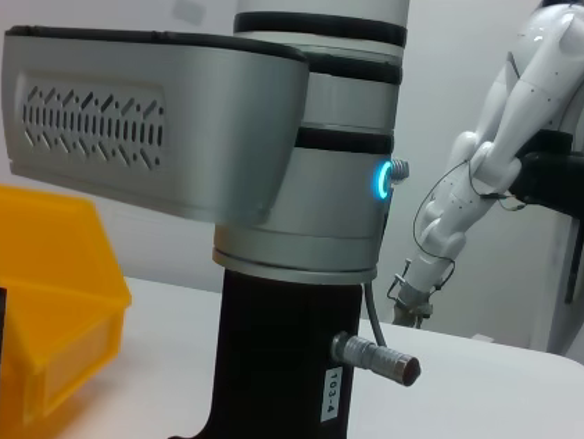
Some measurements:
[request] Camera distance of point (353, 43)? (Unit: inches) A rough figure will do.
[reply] The depth is 10 inches.
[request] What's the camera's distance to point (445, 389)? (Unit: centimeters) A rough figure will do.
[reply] The depth is 64 centimeters.
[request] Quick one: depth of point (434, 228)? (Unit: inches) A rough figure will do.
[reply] About 75 inches from the camera.
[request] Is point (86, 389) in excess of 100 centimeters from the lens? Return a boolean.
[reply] false
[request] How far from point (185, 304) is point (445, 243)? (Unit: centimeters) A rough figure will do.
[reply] Just about 122 centimeters.
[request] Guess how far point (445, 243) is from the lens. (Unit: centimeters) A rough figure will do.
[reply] It's about 189 centimeters away.
